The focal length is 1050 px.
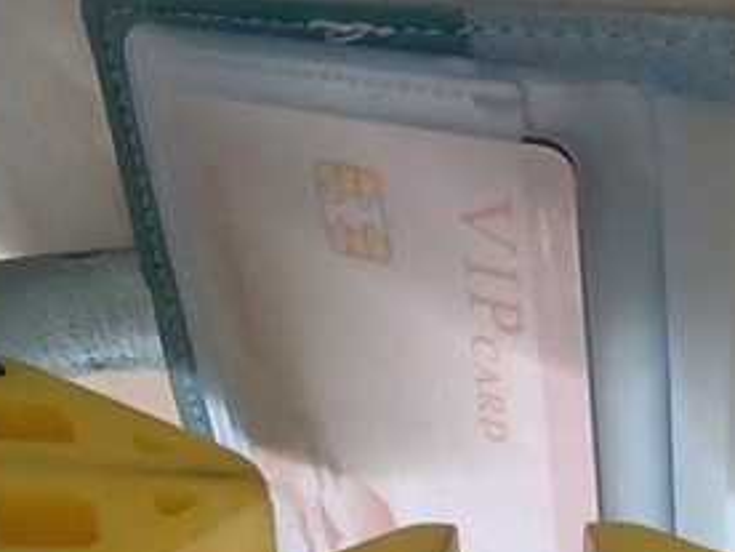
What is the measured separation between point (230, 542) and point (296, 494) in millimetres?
27

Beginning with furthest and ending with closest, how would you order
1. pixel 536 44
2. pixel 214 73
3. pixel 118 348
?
pixel 118 348 > pixel 214 73 > pixel 536 44

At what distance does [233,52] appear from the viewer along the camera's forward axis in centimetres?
12.1

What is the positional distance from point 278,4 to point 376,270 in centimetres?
3.3

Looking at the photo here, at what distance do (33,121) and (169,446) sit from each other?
0.06 meters

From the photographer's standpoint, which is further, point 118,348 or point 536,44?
point 118,348

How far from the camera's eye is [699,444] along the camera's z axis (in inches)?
4.31

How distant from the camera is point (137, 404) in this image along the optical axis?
18.7 centimetres

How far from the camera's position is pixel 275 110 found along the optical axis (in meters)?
0.12

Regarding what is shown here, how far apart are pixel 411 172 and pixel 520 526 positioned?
1.74 inches

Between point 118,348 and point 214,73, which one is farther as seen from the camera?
point 118,348

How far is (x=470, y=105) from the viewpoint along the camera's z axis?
101 millimetres

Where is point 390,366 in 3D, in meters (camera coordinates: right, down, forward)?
(0.003, 0.010, 0.124)

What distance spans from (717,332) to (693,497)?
0.02m

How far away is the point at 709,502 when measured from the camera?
4.42 inches

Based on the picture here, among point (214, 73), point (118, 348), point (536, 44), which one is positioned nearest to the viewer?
point (536, 44)

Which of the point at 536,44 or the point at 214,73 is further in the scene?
the point at 214,73

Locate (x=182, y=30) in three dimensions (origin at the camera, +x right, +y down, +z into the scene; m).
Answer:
(-0.022, -0.030, 0.128)

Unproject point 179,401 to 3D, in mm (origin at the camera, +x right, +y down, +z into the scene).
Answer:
(-28, 18, 165)

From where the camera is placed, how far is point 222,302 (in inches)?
5.60

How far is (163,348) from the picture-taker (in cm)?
16.3

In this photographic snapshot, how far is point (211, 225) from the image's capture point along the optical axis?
0.448 ft

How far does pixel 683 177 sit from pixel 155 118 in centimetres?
6.9
